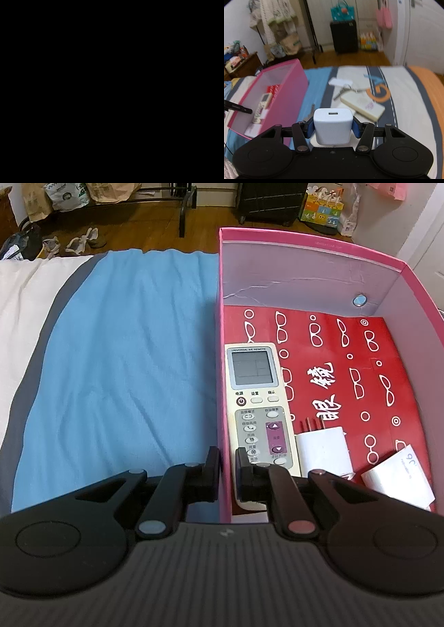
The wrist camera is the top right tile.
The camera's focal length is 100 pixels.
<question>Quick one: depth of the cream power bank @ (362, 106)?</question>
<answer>24.2cm</answer>
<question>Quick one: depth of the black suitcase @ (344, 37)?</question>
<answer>124.8cm</answer>
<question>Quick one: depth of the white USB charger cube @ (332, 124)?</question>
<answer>11.5cm</answer>
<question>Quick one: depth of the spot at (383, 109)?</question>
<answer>23.7cm</answer>
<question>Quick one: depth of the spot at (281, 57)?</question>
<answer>144.6cm</answer>
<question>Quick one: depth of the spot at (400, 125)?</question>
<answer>20.5cm</answer>
